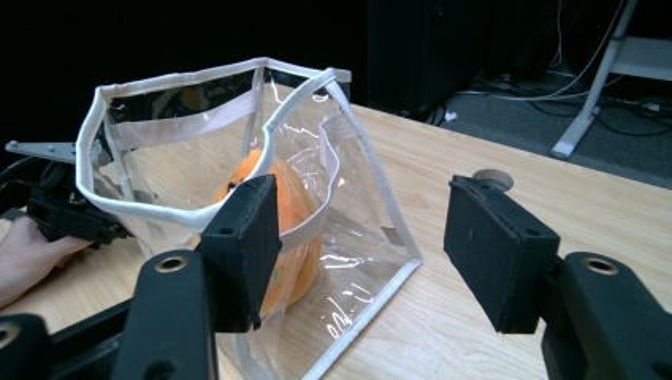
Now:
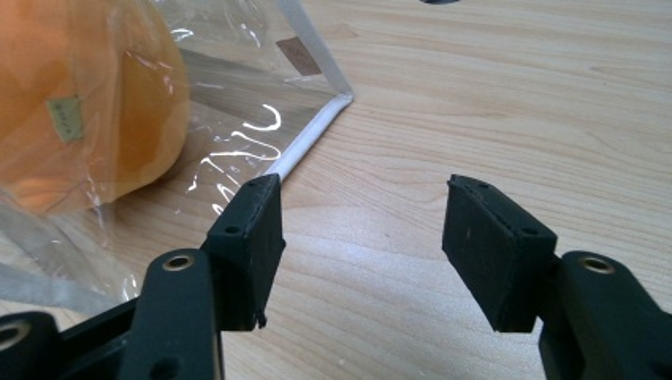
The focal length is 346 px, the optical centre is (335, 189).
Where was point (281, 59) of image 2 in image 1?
[380, 234]
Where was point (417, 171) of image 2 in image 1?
[460, 330]
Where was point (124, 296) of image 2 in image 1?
[271, 377]
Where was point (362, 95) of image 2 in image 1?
[428, 261]
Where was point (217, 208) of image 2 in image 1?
[329, 327]
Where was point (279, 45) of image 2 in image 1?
[382, 228]
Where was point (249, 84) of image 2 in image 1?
[351, 233]
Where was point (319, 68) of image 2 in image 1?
[404, 245]
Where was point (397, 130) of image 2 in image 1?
[449, 295]
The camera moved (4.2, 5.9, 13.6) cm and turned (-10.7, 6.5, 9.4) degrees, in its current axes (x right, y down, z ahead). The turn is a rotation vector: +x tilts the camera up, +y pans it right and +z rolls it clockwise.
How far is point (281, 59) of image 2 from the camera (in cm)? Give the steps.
Same point in image 1: (380, 234)
Lens distortion: small
Without the rotation = (380, 234) rotated by (10.7, -6.5, -9.4) degrees = (342, 165)
Parallax in y = 165 - 59 = 106 px
Pixels from centre = 165 - 189 = -24 px
Depth = (focal length * move down - pixels from centre * move ahead) / parallax = (346 * 5.9 - (-24) * 13.6) / 106 = (2041.4 - (-326.4)) / 106 = 2367.8 / 106 = 22.3 cm
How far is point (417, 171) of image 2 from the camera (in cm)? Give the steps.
Same point in image 1: (460, 330)
Lens distortion: small
Without the rotation = (460, 330) rotated by (10.7, -6.5, -9.4) degrees = (427, 239)
Parallax in y = 239 - 171 = 68 px
Pixels from centre = 239 - 189 = 50 px
Depth = (focal length * move down - pixels from centre * move ahead) / parallax = (346 * 5.9 - 50 * 13.6) / 68 = (2041.4 - 680) / 68 = 1361.4 / 68 = 20.0 cm
